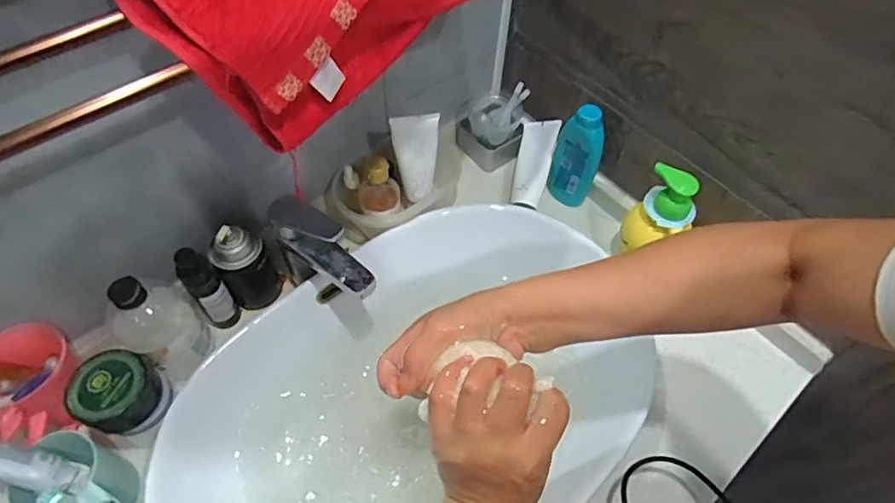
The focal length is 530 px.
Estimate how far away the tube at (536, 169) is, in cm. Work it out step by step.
Edges: (546, 120), (525, 207)
Actual size ≈ 13.1 cm
Size in the image = √((546 - 525)² + (207 - 120)²) = 89 px
Distance = focal length × actual size / size in the image = 530 × 13.1 / 89 = 78.0 cm
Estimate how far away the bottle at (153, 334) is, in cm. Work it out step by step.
Edges: (108, 285), (205, 358)
Actual size ≈ 13.6 cm
Size in the image = √((205 - 108)² + (358 - 285)²) = 121 px
Distance = focal length × actual size / size in the image = 530 × 13.6 / 121 = 59.6 cm
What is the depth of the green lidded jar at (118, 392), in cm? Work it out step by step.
Edges: (64, 393), (173, 393)
Actual size ≈ 11.4 cm
Size in the image = 173 - 64 = 109 px
Distance = focal length × actual size / size in the image = 530 × 11.4 / 109 = 55.4 cm
